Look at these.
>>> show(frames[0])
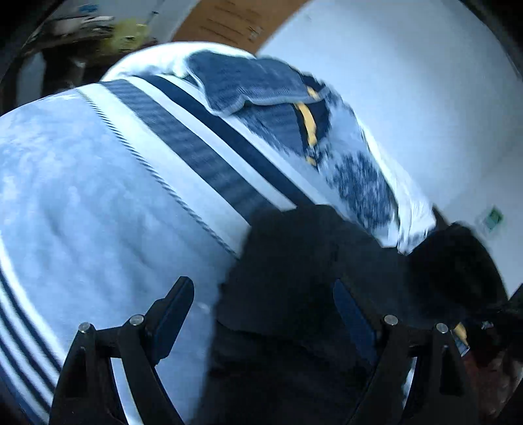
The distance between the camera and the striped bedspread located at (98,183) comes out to 20.1 centimetres.
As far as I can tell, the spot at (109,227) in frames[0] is 18.6 centimetres from the camera.
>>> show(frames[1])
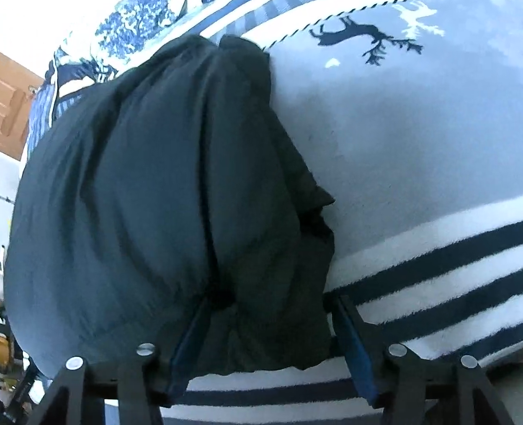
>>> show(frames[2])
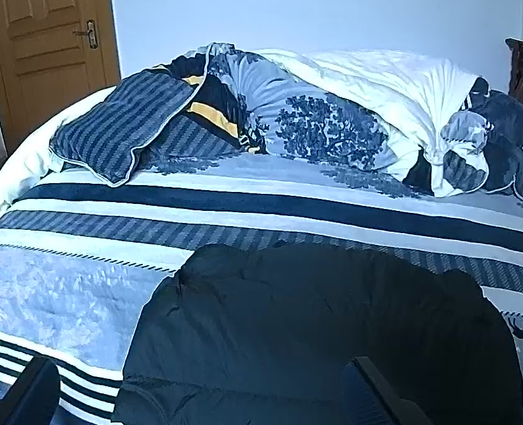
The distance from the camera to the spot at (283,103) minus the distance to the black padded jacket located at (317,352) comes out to 73.6 centimetres.
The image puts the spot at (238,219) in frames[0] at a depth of 33.0 centimetres.
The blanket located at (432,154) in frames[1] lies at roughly 12.8 centimetres from the camera.
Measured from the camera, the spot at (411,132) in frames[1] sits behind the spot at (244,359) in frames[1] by 2.8 centimetres.
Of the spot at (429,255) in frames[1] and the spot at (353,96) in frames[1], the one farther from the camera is the spot at (353,96) in frames[1].
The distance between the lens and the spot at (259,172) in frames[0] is 46.8 centimetres.
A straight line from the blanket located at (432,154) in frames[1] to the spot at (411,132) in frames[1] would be 2.1 centimetres long.
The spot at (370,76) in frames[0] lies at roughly 118.0 centimetres from the camera.
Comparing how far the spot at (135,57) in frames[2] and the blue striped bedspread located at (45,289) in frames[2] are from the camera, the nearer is the blue striped bedspread located at (45,289) in frames[2].
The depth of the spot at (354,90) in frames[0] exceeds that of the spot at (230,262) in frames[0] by 104.0 centimetres.
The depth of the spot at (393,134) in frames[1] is 14.4 centimetres.
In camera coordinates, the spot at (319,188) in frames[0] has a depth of 65.4 centimetres.
